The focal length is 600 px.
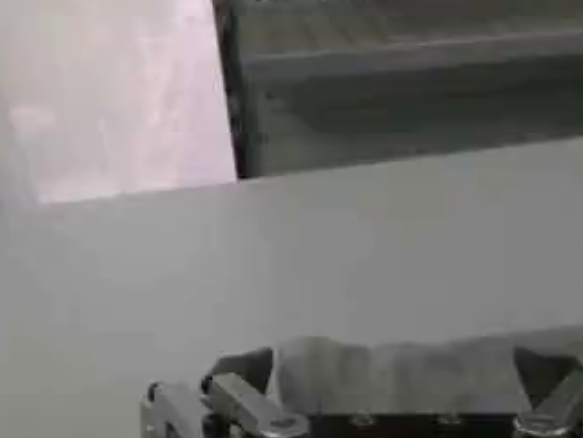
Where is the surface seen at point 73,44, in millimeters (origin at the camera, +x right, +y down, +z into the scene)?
(-499, -405, 1448)

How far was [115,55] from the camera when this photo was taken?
1.458 meters

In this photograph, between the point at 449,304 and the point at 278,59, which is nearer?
the point at 449,304

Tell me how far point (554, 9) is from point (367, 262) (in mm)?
951

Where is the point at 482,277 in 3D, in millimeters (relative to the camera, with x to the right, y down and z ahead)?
(95, 29, 289)

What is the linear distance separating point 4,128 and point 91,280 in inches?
54.64

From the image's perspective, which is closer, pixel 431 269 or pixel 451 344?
pixel 451 344

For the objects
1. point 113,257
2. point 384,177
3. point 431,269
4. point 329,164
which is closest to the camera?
point 431,269

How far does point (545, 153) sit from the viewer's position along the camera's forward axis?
0.403m

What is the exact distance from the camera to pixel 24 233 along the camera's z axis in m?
0.372

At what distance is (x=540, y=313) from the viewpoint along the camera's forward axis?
26.0 cm

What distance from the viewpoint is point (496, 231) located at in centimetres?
32.4

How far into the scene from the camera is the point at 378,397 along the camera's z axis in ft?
0.755

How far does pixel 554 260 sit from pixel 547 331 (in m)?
0.057

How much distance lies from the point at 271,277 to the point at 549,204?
172mm

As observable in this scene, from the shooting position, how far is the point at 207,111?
59.64 inches

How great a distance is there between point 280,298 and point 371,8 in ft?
3.179

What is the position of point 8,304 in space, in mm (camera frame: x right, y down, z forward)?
(-137, 42, 311)

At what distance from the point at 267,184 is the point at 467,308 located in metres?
0.172

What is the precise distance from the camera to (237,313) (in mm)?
284

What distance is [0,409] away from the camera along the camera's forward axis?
0.817 ft

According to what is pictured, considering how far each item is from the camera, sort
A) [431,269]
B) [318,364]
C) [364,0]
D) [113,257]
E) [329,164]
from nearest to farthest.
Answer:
[318,364], [431,269], [113,257], [364,0], [329,164]
